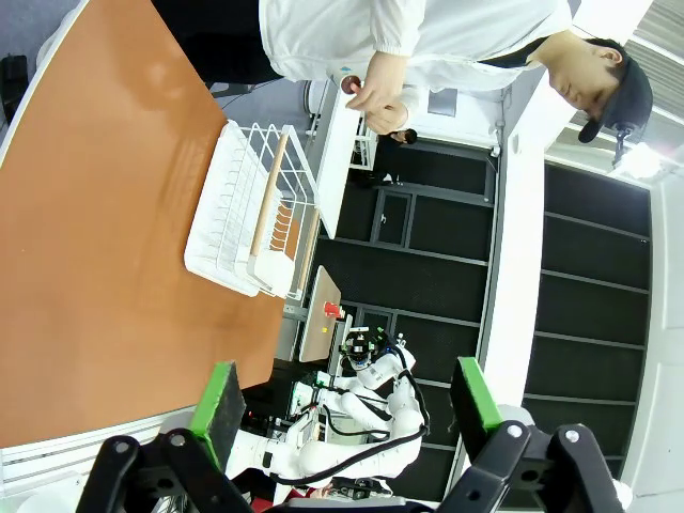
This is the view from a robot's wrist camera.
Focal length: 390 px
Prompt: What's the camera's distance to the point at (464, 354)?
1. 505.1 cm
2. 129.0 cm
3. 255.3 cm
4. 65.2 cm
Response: 1

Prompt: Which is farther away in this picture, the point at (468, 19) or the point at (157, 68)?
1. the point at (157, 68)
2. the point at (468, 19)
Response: 2

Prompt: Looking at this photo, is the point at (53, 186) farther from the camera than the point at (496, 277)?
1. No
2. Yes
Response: 1

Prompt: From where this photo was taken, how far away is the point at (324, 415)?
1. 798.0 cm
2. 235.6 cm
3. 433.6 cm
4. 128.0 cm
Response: 2

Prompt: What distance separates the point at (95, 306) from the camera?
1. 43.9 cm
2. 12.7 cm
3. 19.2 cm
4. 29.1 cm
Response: 1

